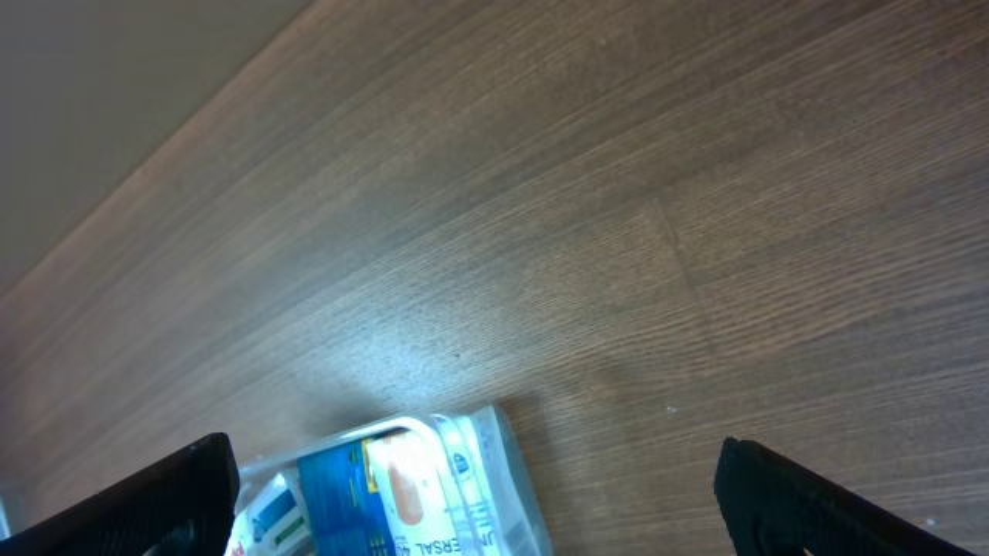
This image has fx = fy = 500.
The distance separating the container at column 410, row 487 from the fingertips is 231 mm.
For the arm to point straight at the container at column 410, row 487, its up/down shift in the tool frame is 170 mm down.
